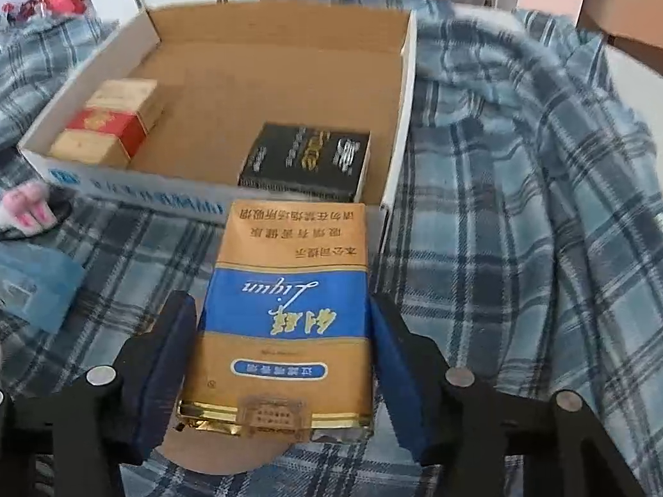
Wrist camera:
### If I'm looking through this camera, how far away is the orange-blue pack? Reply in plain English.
12 centimeters, roughly.

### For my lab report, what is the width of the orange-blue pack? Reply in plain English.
roughly 5 centimeters

